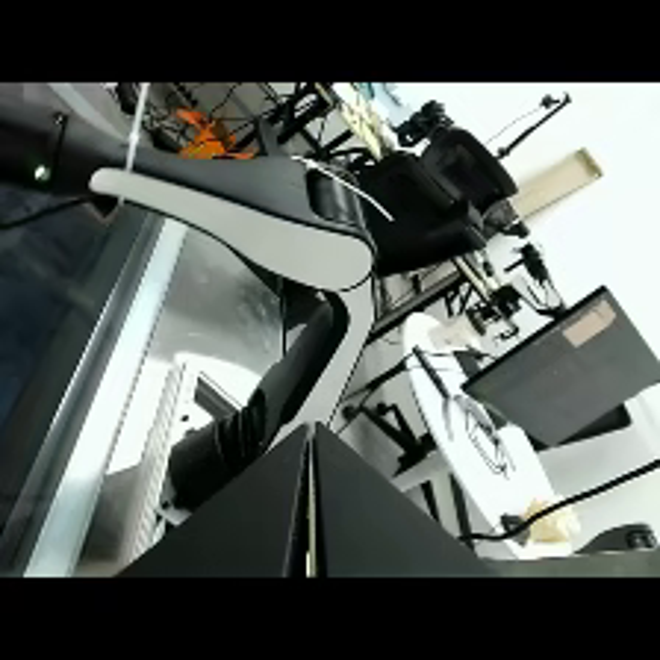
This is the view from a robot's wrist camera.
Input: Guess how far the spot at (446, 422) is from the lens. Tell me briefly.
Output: In camera coordinates, the spot at (446, 422) has a depth of 1.66 meters.
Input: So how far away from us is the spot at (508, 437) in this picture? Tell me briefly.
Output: The spot at (508, 437) is at a depth of 2.04 meters.
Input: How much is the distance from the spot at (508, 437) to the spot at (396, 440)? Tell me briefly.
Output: The distance of the spot at (508, 437) from the spot at (396, 440) is about 1.08 meters.
